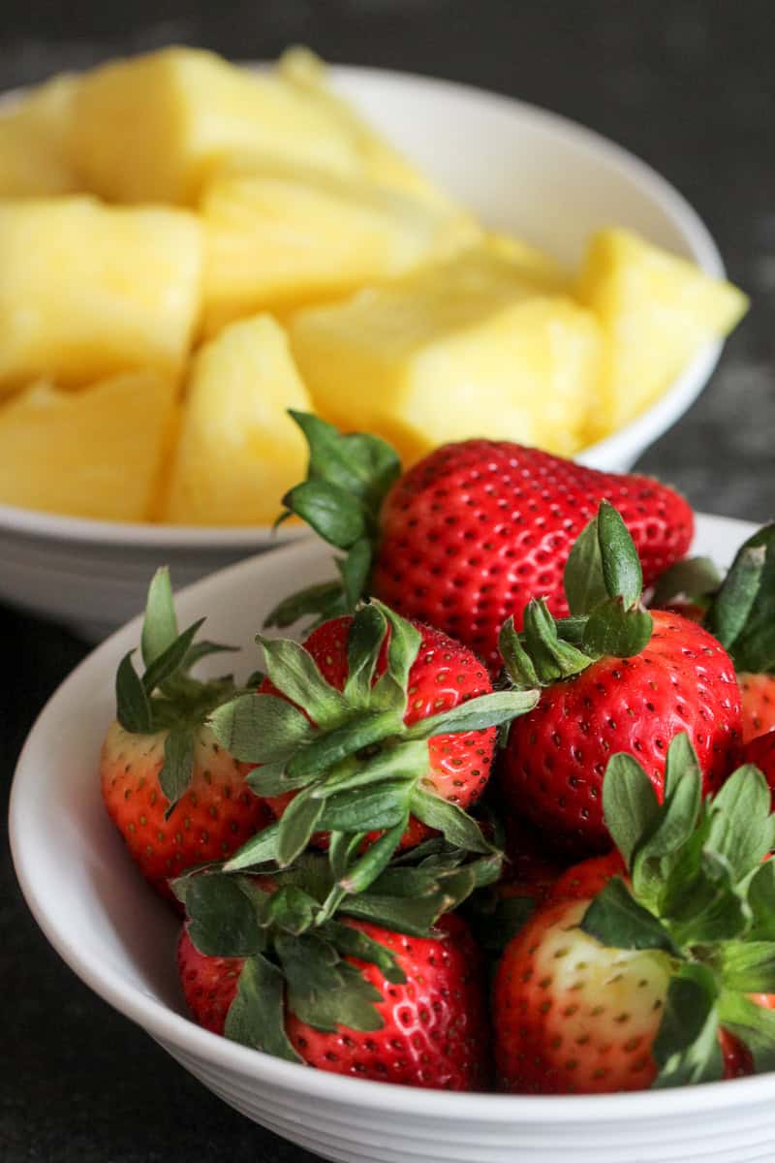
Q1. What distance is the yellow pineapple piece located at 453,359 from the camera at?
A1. ~38.7 centimetres

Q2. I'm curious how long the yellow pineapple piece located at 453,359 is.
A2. ~5.3 centimetres

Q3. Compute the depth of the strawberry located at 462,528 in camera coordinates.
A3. ~29.6 centimetres

